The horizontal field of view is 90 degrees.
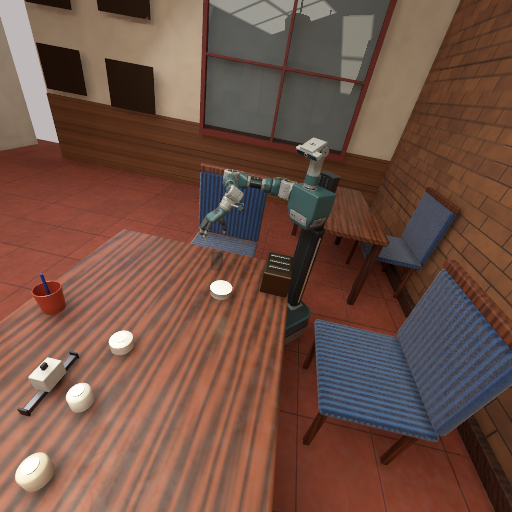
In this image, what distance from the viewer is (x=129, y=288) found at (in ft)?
3.81

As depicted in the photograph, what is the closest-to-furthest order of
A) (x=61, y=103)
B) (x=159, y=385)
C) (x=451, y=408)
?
(x=159, y=385) < (x=451, y=408) < (x=61, y=103)

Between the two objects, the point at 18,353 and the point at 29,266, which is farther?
the point at 29,266

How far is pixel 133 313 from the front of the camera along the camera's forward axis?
41.31 inches

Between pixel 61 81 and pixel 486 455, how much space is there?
6075 millimetres

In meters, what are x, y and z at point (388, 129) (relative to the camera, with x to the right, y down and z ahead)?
(1.868, -1.784, 3.580)

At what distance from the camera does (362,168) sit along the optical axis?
3.88m

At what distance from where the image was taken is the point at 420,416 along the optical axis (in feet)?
3.92

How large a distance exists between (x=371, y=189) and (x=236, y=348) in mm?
3857

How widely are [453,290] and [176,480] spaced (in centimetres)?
131.5

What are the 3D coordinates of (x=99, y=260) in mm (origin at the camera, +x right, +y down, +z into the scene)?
(-793, 23, 1287)

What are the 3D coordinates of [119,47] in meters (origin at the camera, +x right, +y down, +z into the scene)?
(-1.911, -2.919, 3.555)

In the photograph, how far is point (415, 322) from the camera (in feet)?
4.64

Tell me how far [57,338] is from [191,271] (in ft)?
1.97

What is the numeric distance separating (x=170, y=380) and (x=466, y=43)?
3883 millimetres

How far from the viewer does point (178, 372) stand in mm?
874

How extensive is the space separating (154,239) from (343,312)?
177.4cm

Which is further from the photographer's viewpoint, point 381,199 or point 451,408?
point 381,199

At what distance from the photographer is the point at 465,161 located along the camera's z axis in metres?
2.19

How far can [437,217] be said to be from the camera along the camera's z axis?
227.6 centimetres

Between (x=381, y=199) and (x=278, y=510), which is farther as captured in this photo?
(x=381, y=199)

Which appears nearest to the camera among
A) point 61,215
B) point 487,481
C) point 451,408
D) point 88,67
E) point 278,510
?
point 451,408

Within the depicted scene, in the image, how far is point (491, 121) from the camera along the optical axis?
1992 mm
